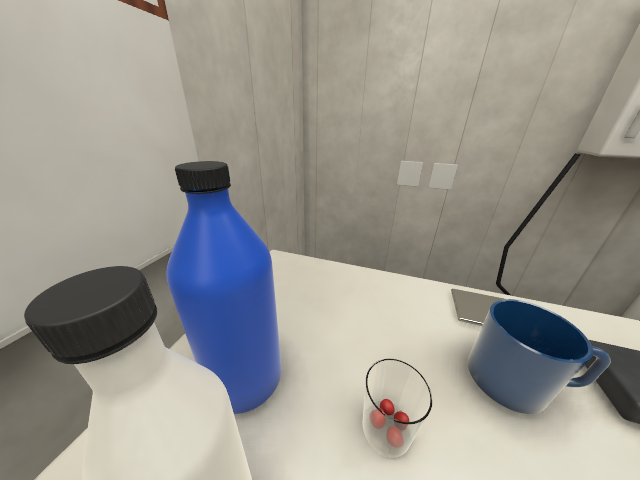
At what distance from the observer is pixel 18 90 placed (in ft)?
1.231

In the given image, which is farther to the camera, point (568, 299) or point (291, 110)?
point (568, 299)

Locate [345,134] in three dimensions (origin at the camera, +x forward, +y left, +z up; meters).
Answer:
(1.577, -0.170, 0.704)

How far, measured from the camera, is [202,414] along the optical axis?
0.124 metres

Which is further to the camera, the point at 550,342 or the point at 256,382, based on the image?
the point at 550,342

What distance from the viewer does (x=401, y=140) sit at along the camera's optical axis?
4.884ft

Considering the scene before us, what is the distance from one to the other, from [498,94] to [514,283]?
1221 mm

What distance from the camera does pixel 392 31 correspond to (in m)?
1.276

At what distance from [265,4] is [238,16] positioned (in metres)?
0.243

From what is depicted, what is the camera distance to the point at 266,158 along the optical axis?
1.262 m

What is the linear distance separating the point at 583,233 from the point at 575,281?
34.3 cm

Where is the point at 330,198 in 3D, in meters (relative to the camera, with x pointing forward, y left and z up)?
(1.811, -0.080, 0.318)

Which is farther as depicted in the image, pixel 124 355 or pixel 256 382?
pixel 256 382

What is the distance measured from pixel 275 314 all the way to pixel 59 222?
0.483 meters

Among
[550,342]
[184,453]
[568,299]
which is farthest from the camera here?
[568,299]

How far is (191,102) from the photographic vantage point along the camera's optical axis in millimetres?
776

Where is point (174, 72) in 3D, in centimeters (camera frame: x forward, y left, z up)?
(61.2, 37.7, 43.4)

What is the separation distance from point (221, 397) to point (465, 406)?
1.092 ft

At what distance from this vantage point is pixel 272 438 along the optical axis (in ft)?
0.920

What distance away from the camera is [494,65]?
1209 mm

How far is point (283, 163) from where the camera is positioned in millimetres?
1455

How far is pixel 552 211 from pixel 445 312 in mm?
1500

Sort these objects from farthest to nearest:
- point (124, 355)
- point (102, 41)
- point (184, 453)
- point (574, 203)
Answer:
point (574, 203) → point (102, 41) → point (184, 453) → point (124, 355)
